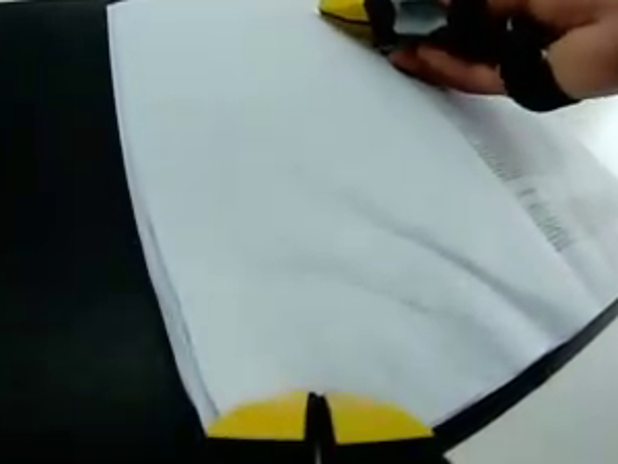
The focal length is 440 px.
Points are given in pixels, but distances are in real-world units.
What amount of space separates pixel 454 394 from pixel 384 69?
0.22 metres

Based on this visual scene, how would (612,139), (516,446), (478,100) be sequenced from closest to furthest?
(516,446)
(478,100)
(612,139)

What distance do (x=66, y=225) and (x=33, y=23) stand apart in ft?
0.56

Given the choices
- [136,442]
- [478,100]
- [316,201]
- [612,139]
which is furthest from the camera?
[612,139]

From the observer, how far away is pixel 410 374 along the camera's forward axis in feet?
0.46

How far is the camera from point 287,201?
0.18 m

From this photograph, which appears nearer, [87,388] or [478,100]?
[87,388]

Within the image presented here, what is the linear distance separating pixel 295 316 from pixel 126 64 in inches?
6.43

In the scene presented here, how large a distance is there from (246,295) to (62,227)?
70 millimetres

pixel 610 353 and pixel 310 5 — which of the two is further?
pixel 310 5

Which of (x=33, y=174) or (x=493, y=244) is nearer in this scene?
(x=33, y=174)

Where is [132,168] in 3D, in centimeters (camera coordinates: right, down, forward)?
(-7.1, -2.5, 16.4)

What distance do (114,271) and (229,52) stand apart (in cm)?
16.2

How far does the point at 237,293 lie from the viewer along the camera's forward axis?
0.468ft

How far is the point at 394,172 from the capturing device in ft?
0.69

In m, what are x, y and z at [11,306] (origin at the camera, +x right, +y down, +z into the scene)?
(-0.094, 0.026, 0.113)

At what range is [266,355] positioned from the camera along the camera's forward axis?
13.2 cm

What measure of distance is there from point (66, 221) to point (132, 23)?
164mm

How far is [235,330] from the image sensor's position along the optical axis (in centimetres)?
13.4

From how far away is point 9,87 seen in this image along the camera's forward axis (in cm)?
17.0

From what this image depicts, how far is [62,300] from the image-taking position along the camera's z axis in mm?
122

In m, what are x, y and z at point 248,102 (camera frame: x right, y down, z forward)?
(-0.031, -0.066, 0.214)

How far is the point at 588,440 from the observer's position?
0.482 feet
